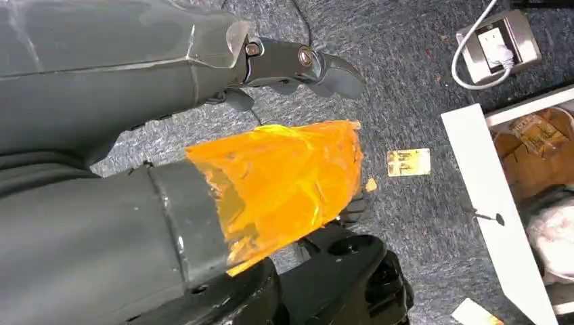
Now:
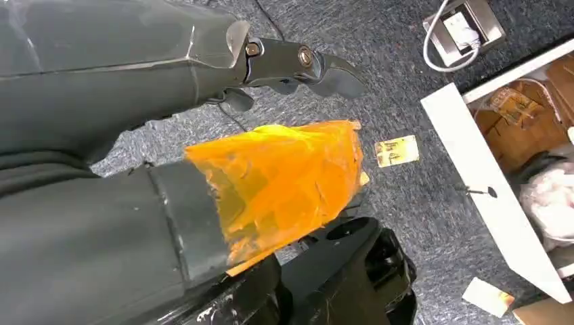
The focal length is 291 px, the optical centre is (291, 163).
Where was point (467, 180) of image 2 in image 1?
[475, 203]
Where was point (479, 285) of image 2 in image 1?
[470, 306]
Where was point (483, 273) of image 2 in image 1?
[477, 295]
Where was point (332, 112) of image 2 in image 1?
[349, 113]
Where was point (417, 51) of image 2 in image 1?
[445, 63]
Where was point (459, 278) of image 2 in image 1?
[452, 296]
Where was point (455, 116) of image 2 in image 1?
[475, 136]
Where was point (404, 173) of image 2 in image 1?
[412, 185]
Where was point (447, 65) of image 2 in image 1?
[475, 82]
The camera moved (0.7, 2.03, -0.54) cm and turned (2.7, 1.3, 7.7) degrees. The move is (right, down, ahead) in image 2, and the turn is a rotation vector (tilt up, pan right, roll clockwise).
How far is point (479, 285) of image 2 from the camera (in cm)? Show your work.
Same point in image 1: (470, 306)
Lens distortion: small
Without the rotation = (470, 306) rotated by (-2.7, -1.3, -7.7) degrees = (483, 296)
Shift in y = 296 - 285 = 11 px
Pixels from centre = 296 - 163 = 133 px
Depth = (focal length * move down - pixels from centre * move ahead) / shift = (291 * 2.03 - 133 * (-0.54)) / 11 = (590.73 - (-71.82)) / 11 = 662.55 / 11 = 60.2 cm
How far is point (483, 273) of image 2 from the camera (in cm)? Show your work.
Same point in image 1: (477, 295)
Lens distortion: small
Without the rotation = (477, 295) rotated by (-2.7, -1.3, -7.7) degrees = (488, 284)
Shift in y = 284 - 273 = 11 px
Pixels from centre = 284 - 163 = 121 px
Depth = (focal length * move down - pixels from centre * move ahead) / shift = (291 * 2.03 - 121 * (-0.54)) / 11 = (590.73 - (-65.34)) / 11 = 656.07 / 11 = 59.6 cm
